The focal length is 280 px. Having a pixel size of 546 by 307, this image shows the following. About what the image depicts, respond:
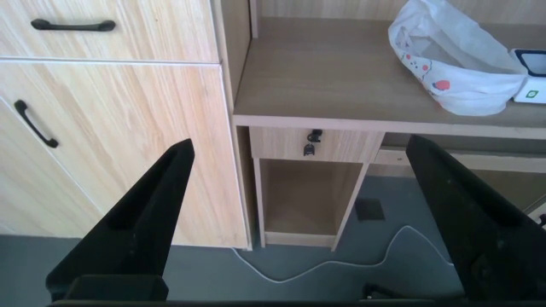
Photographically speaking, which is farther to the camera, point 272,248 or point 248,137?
point 272,248

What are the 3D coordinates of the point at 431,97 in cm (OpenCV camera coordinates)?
(34.6, -13.9, 60.6)

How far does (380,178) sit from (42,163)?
48.37 inches

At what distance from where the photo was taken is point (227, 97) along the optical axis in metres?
0.549

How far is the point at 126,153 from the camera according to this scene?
65.4 cm

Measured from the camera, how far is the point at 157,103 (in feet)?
1.787

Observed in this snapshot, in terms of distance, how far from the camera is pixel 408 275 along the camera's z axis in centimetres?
103.8

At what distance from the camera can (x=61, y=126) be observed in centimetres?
59.7

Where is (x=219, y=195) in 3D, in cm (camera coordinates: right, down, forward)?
(-14.5, 9.5, 77.7)

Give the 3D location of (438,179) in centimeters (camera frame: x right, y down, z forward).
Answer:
(6.3, 0.7, 10.6)

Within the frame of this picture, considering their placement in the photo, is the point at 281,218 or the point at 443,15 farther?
the point at 281,218

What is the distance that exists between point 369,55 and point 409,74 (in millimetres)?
115

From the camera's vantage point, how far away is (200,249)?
1.096 metres

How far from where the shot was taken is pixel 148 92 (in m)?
0.526

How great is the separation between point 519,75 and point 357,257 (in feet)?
2.571

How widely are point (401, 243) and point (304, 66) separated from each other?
828mm

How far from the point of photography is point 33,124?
0.593m

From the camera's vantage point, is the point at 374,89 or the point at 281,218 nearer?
the point at 374,89

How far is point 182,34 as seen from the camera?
0.443 meters

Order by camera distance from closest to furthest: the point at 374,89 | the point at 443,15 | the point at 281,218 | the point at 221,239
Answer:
the point at 374,89 → the point at 443,15 → the point at 221,239 → the point at 281,218

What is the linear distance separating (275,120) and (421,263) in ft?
2.904

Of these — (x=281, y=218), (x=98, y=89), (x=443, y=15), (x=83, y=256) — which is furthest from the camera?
(x=281, y=218)

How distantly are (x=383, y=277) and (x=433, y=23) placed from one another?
845mm
